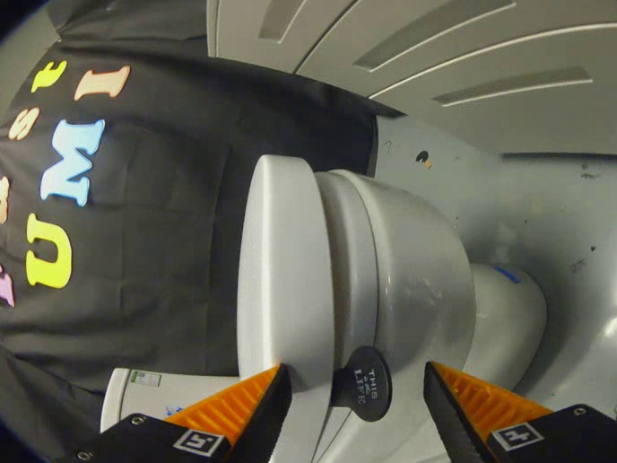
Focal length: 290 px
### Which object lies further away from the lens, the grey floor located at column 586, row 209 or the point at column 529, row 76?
grey floor located at column 586, row 209

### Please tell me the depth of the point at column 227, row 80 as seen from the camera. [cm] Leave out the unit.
95.6

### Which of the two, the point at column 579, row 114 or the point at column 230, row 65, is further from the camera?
point at column 230, row 65

